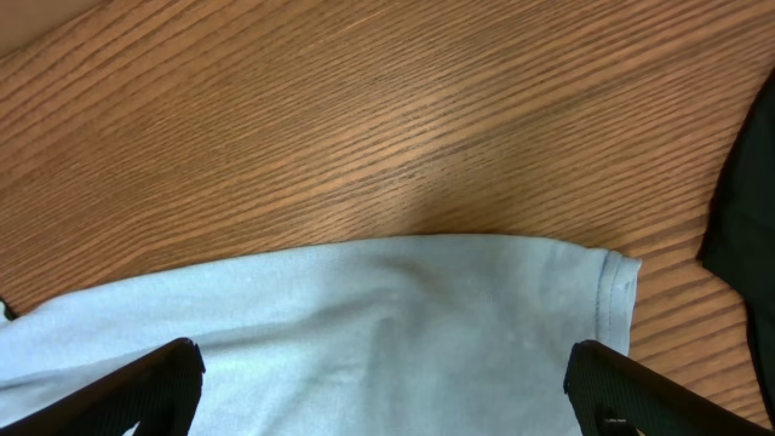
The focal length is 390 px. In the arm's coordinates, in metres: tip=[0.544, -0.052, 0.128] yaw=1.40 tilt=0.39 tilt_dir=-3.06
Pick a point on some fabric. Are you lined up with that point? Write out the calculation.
Fabric: at (394, 334)
Going straight down, the gripper lands at: (408, 265)
Offset right in the image ≈ -0.008 m
Offset up in the image ≈ -0.040 m
Image right, in the arm's axes = (cos(yaw), sin(yaw)) = (cos(1.40), sin(1.40)) = (0.170, 0.985)
Image up, in the arm's axes = (-sin(yaw), cos(yaw)) = (-0.985, 0.170)
Move = offset right × image right + offset up × image up = -0.008 × (0.170, 0.985) + (-0.040) × (-0.985, 0.170) = (0.038, -0.015) m
Target = tip + move = (0.544, -0.052) + (0.038, -0.015) = (0.582, -0.067) m
Length of the move = √(0.038² + (-0.015)²) = 0.041 m
Lined up (within 0.02 m)? 0.041 ≥ 0.02, so no
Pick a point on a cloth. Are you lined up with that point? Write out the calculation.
Cloth: at (739, 242)
Going straight down, the gripper lands at: (408, 265)
Offset right in the image ≈ 0.164 m
Offset up in the image ≈ 0.017 m
Image right, in the arm's axes = (cos(yaw), sin(yaw)) = (cos(1.40), sin(1.40)) = (0.170, 0.985)
Image up, in the arm's axes = (-sin(yaw), cos(yaw)) = (-0.985, 0.170)
Move = offset right × image right + offset up × image up = 0.164 × (0.170, 0.985) + 0.017 × (-0.985, 0.170) = (0.011, 0.164) m
Target = tip + move = (0.544, -0.052) + (0.011, 0.164) = (0.555, 0.112) m
Length of the move = √(0.011² + 0.164²) = 0.164 m
Lined up (within 0.02 m)? 0.164 ≥ 0.02, so no
